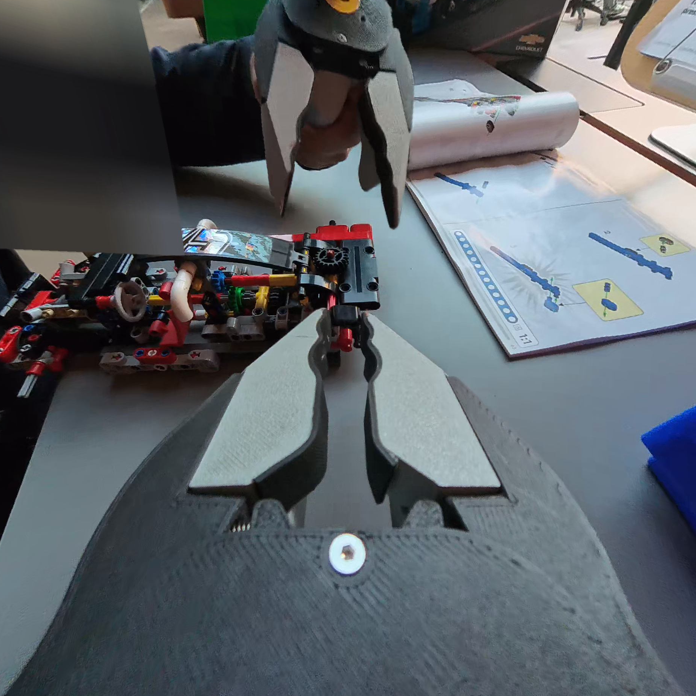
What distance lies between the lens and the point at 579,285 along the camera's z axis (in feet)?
0.762

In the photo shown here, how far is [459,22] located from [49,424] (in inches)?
34.32

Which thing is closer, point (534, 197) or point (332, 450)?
point (332, 450)

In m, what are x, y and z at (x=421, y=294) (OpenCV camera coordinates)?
(0.057, -0.042, 0.237)

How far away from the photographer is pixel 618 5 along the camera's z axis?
313.4 centimetres

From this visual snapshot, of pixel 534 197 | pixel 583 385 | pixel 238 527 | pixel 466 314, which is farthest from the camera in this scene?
pixel 534 197

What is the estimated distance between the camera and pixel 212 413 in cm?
8.1

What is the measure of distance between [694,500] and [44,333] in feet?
1.139

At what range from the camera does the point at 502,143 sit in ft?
1.066

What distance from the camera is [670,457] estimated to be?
0.438ft

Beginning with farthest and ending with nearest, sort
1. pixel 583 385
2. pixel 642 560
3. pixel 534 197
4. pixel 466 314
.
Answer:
pixel 534 197 > pixel 466 314 > pixel 583 385 > pixel 642 560

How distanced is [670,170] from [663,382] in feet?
0.982

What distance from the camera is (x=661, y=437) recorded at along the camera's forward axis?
0.134 m

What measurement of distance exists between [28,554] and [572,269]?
382 mm

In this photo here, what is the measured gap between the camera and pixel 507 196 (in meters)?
0.301

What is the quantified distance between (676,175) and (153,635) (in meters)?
0.515

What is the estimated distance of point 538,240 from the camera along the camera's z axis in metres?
0.264

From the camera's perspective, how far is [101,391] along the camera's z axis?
0.640 ft

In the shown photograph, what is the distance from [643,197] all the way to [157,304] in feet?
1.443

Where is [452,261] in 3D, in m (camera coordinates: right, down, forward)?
(0.087, -0.072, 0.253)

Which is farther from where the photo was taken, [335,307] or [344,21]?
[344,21]

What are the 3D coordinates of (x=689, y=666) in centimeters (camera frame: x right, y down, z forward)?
(13.2, 12.4, 12.0)

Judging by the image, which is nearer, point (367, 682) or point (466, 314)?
point (367, 682)
